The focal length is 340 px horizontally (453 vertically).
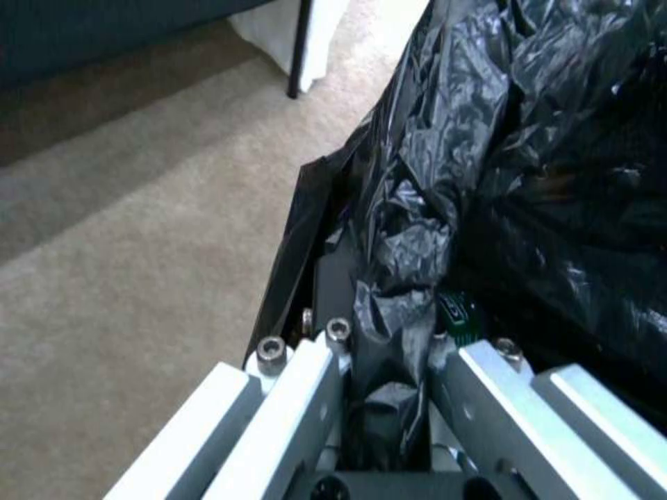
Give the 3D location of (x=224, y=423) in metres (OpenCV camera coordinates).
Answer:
(-0.024, 0.029, 0.073)

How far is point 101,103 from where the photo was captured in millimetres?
596

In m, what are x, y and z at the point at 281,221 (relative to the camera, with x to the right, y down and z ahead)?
(-0.088, -0.035, 0.585)

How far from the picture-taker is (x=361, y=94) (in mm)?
821

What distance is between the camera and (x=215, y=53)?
2.427 ft

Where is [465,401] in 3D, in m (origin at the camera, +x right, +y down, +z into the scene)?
(0.033, 0.029, 0.086)

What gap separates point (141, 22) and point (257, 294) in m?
0.301

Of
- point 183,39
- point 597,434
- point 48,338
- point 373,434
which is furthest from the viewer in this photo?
point 183,39

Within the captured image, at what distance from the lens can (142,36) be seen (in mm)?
412

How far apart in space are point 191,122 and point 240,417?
0.639m

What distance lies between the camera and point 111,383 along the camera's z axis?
407 mm

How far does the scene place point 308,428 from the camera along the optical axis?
0.251ft

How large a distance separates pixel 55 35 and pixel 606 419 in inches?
18.84

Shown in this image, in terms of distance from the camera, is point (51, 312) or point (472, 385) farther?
point (51, 312)

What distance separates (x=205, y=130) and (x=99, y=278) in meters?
0.275

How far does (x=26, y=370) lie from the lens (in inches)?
15.27

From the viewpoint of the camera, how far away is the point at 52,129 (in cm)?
54.2

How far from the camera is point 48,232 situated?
466mm

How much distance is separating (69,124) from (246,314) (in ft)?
1.271

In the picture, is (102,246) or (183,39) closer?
(102,246)

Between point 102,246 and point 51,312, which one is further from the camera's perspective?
point 102,246

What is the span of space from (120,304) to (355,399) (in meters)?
0.460

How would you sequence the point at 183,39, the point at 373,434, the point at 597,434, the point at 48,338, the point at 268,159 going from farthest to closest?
the point at 183,39 → the point at 268,159 → the point at 48,338 → the point at 373,434 → the point at 597,434
